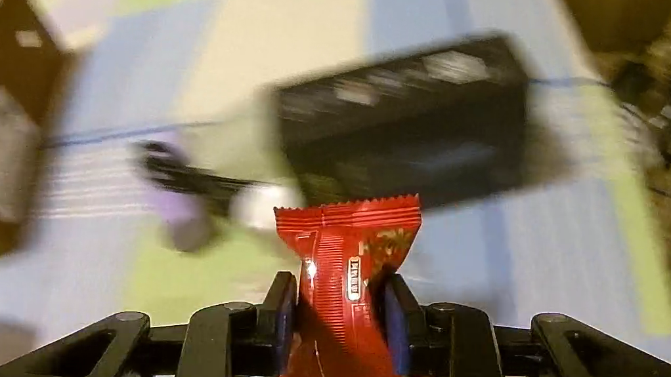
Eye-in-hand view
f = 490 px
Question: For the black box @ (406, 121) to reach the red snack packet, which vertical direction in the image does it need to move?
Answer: Down

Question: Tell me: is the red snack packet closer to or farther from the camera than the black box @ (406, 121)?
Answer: Closer

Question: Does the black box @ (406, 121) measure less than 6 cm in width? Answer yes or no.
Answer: No

